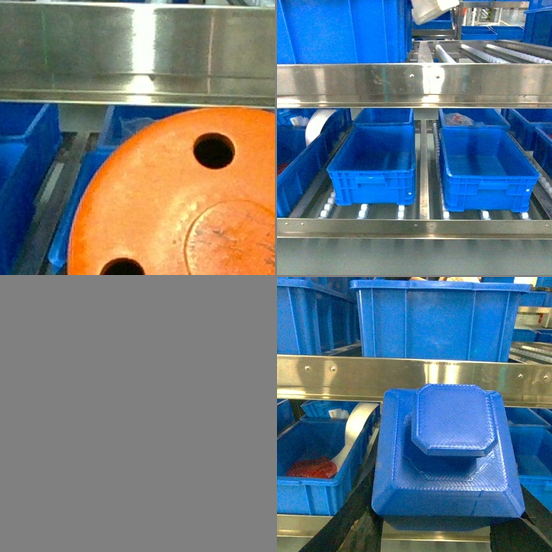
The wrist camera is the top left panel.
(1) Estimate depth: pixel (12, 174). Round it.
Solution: 1.06 m
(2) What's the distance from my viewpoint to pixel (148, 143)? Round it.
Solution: 0.07 m
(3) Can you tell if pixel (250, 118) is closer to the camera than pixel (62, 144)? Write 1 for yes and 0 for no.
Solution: 1
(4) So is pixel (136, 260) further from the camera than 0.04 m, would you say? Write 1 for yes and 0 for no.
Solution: 1
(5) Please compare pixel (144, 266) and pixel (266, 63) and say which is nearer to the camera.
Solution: pixel (144, 266)
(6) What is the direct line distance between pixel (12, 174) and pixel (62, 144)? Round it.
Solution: 0.56 m
